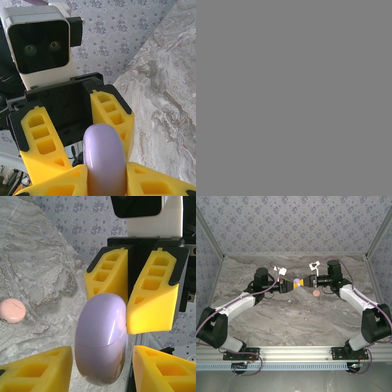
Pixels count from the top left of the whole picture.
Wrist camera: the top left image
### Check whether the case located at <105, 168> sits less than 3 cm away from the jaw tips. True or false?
true

